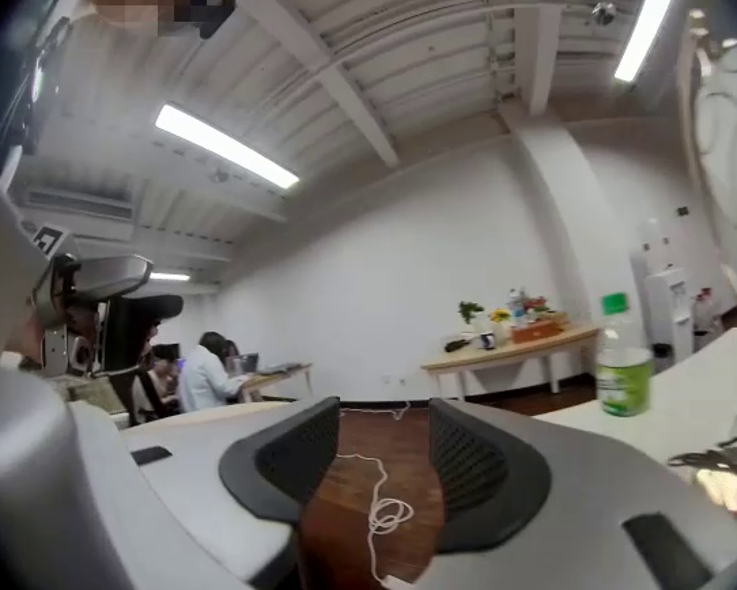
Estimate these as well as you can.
- which farther the point at column 309, row 273 vs the point at column 325, row 117: the point at column 309, row 273
- the point at column 570, row 359 camera range: 4.5 ft
- depth of the point at column 351, row 185: 7.8 ft
- viewer distance to the point at column 548, row 201: 4.6 ft
- straight-line distance the point at column 359, row 283 to the point at column 548, row 201: 7.2 ft
- camera depth of the point at column 359, row 283: 8.0 ft
